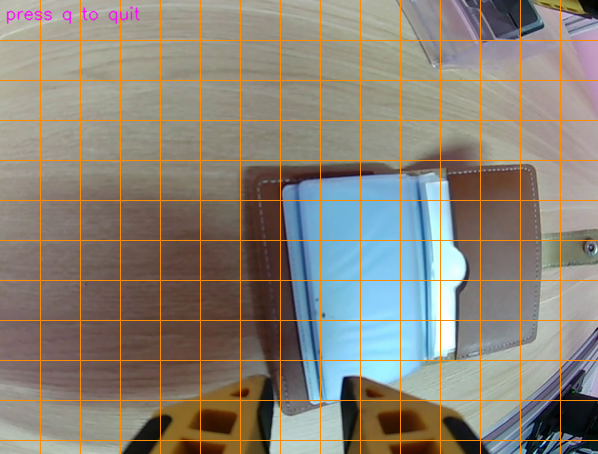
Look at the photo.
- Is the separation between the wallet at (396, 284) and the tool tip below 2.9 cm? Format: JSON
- {"estimate": false}
